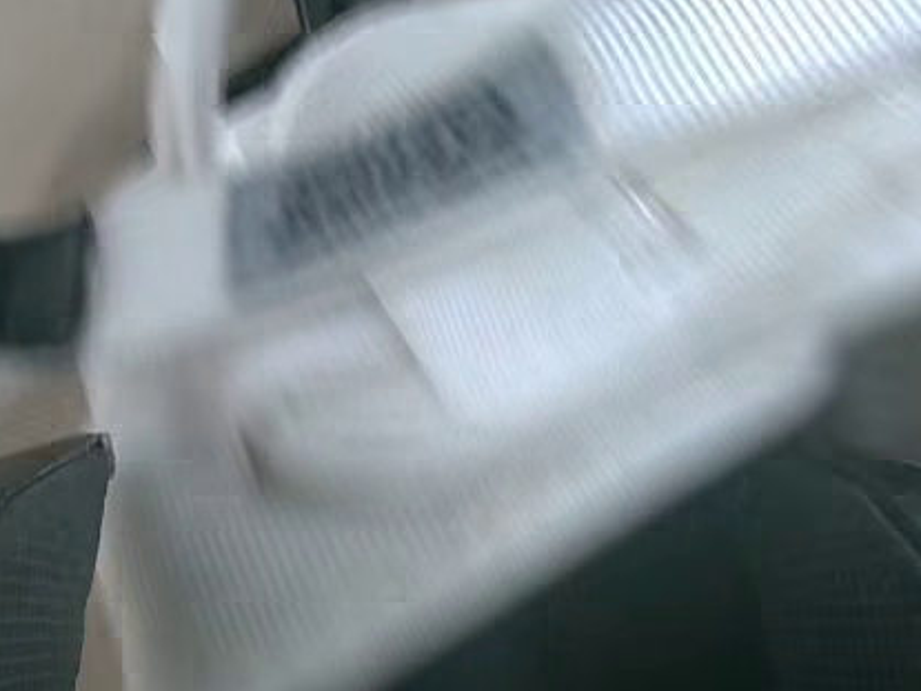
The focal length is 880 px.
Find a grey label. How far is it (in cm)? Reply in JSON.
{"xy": [509, 123], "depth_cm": 9.8}
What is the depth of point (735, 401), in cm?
9.1
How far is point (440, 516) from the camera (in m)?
0.10
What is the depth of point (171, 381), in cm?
10.5
